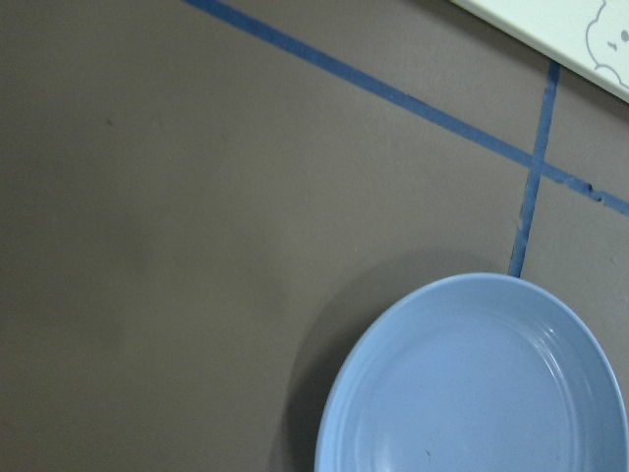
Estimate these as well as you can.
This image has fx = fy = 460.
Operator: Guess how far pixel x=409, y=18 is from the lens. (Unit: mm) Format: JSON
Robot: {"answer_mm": 291}
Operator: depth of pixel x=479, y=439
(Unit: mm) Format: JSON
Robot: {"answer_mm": 270}
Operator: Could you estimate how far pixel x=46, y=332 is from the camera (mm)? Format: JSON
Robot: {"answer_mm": 211}
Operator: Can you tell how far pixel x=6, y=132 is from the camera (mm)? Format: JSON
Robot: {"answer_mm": 216}
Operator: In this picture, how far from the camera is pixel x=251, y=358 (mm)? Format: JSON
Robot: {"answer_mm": 238}
